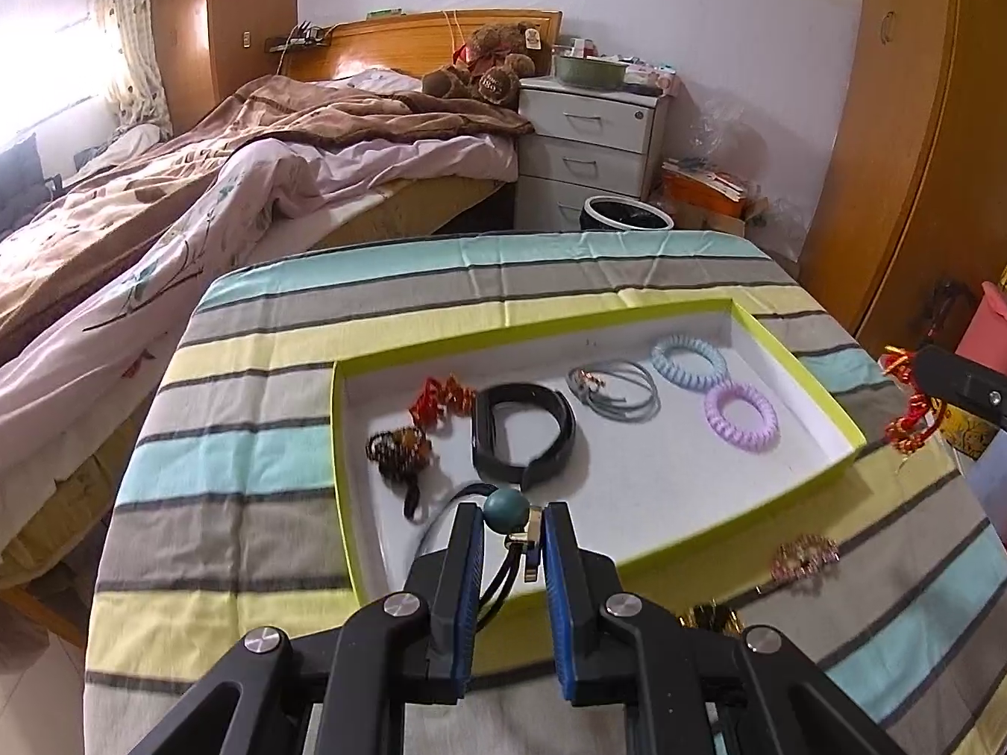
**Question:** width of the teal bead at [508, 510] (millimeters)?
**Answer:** 13 millimeters

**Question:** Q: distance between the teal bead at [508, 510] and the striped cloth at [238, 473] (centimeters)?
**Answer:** 17.6 centimeters

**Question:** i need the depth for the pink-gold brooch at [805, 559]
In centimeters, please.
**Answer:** 19.5 centimeters

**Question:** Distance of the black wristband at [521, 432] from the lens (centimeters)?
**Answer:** 25.0 centimeters

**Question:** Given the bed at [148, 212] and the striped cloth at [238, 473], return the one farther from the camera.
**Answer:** The bed

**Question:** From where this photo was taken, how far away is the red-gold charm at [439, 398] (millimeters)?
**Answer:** 254 millimeters

